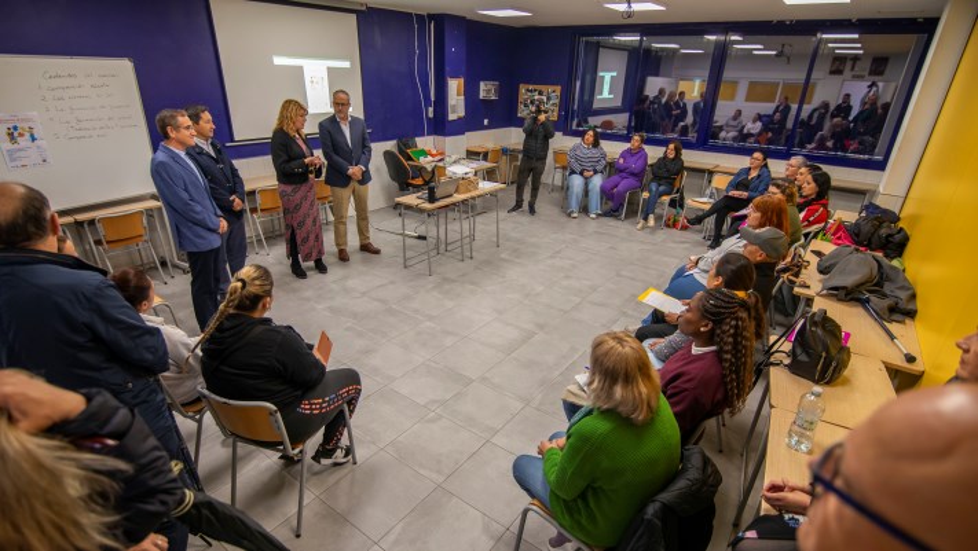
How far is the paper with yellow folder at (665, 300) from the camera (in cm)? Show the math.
Opposite edges: (641, 292), (682, 311)
Real size ≈ 30.4 cm
Size in the image = sqrt((682 - 641)^2 + (311 - 292)^2) = 45 px
Focal length ≈ 470 px
Depth = focal length * real size / size in the image = 470 * 30.4 / 45 = 317.5 cm
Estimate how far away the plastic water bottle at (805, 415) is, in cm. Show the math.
Opposite edges: (818, 385), (796, 452)
Real size ≈ 28.8 cm
Size in the image = sqrt((818 - 796)^2 + (452 - 385)^2) = 71 px
Depth = focal length * real size / size in the image = 470 * 28.8 / 71 = 190.6 cm
